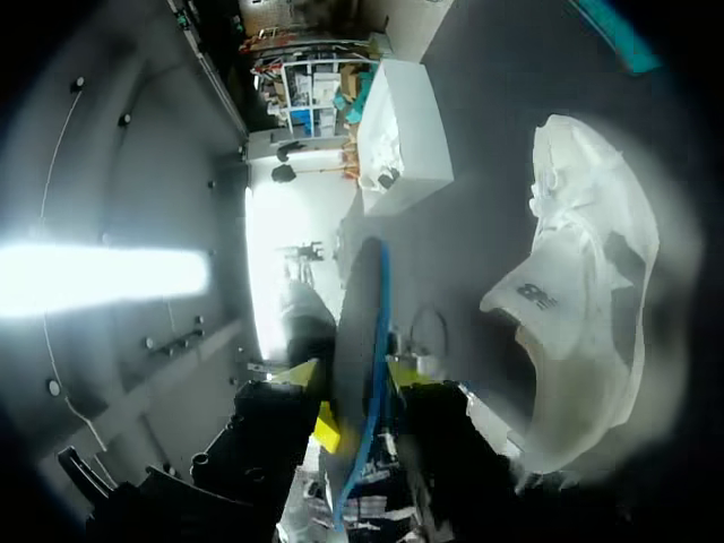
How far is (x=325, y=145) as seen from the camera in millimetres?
4571

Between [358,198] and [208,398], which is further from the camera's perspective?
[208,398]

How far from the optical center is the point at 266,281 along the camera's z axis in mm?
4592

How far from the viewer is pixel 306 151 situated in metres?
4.517

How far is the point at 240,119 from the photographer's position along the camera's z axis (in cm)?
377.4

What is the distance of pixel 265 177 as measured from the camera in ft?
15.214

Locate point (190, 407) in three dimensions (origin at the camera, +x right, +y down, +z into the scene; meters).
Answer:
(-2.202, 1.799, 2.290)

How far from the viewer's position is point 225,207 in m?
4.157

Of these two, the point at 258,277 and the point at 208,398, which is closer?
the point at 208,398

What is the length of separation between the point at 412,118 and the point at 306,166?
194.20 inches

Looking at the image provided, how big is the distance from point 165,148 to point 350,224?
8.831 ft

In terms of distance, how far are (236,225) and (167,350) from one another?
302.3 cm

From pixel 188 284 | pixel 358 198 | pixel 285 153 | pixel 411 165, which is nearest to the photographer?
pixel 411 165

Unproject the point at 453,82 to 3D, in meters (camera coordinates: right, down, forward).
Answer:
(0.174, -0.338, 0.291)

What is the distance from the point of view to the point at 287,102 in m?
3.078

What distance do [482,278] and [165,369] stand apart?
122.63 inches

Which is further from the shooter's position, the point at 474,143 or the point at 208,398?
the point at 208,398

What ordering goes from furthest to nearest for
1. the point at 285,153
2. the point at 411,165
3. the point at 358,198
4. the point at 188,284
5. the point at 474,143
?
the point at 285,153 > the point at 188,284 > the point at 358,198 > the point at 411,165 > the point at 474,143

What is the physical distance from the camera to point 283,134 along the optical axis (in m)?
4.452

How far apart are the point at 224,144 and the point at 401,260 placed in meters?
4.651

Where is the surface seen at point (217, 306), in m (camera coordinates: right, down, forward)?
(-2.325, 0.538, 3.594)

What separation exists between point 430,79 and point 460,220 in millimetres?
311

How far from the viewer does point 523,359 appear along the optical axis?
244 mm
